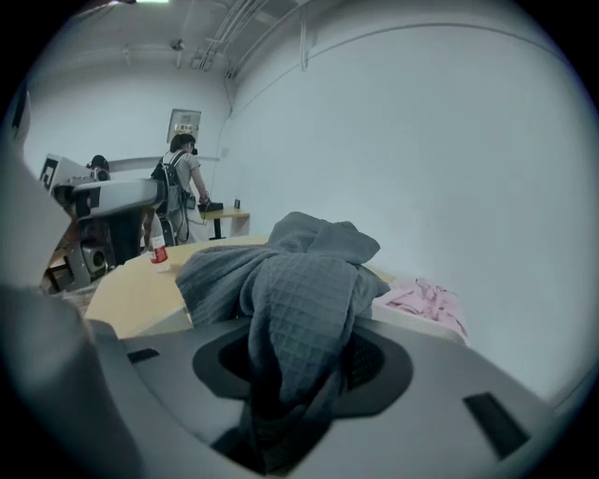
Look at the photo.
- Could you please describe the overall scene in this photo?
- This is a wide, fisheye view of a white-walled room, with a dark grey-blue textured cloth hanging from the gripper in the foreground. Behind it are a light wood-coloured table, a bottle with a red label and some pink fabric at the right. In the background, a person wearing a backpack-like harness stands near another small table.
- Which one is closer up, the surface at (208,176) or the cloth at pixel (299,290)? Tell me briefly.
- The cloth at pixel (299,290) is in front.
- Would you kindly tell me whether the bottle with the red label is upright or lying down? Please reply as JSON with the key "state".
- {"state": "upright"}
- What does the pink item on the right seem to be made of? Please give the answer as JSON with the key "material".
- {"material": "fabric"}
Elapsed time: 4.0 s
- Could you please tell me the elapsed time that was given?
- The elapsed time given is 4.0 s.
